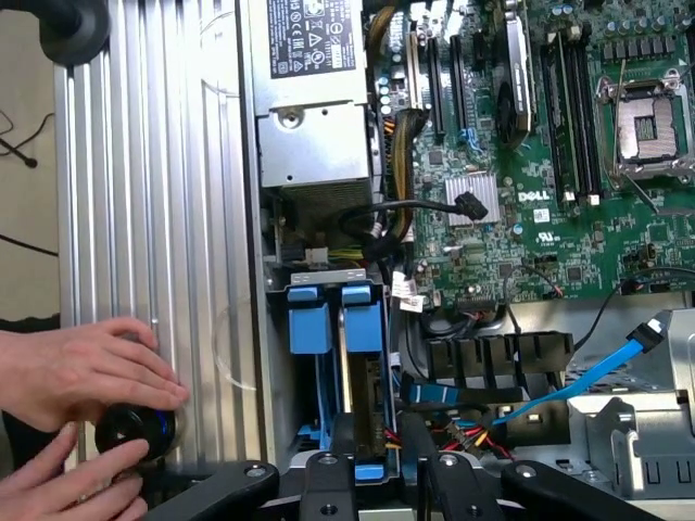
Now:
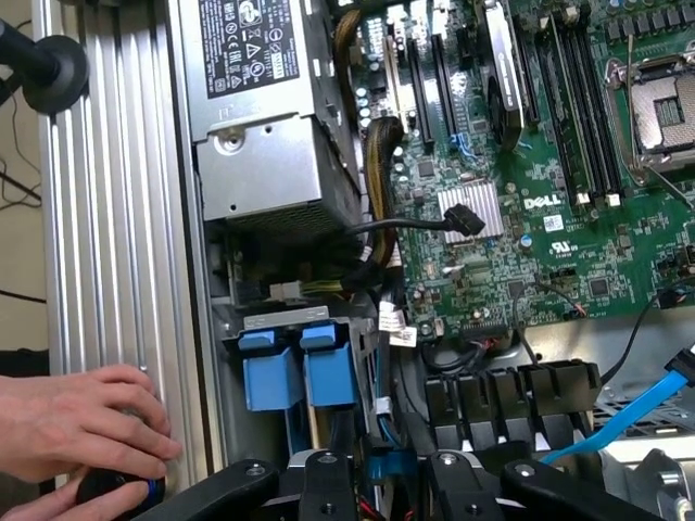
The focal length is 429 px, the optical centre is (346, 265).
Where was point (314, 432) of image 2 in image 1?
[345, 374]
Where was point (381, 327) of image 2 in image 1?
[394, 293]
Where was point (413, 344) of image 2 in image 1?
[420, 310]
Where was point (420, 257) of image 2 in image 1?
[425, 236]
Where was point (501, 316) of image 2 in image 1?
[490, 292]
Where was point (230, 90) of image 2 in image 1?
[292, 73]
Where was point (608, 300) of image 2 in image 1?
[580, 285]
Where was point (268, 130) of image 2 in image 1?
[324, 113]
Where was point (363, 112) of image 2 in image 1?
[383, 99]
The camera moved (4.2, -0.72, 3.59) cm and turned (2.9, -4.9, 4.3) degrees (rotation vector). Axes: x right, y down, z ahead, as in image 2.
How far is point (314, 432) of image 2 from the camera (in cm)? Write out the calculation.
Match in image 1: (345, 374)
Lens distortion: small
With the camera's turn undone = (345, 374) rotated by (-2.9, 4.9, -4.3) degrees = (391, 396)
Shift in x = 391 − 314 = 77 px
Pixels from centre = 391 − 346 = 45 px
Depth = (focal length × move right − pixels from centre × move ahead) ÷ shift = (429 × 4.2 − 45 × 3.59) ÷ 77 = (1801.8 − 161.55) ÷ 77 = 1640.25 ÷ 77 = 21.3 cm
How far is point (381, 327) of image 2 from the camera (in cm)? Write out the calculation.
Match in image 1: (394, 293)
Lens distortion: small
With the camera's turn undone = (394, 293) rotated by (-2.9, 4.9, -4.3) degrees = (435, 310)
Shift in x = 435 − 381 = 54 px
Pixels from centre = 435 − 346 = 89 px
Depth = (focal length × move right − pixels from centre × move ahead) ÷ shift = (429 × 4.2 − 89 × 3.59) ÷ 54 = (1801.8 − 319.51) ÷ 54 = 1482.29 ÷ 54 = 27.4 cm
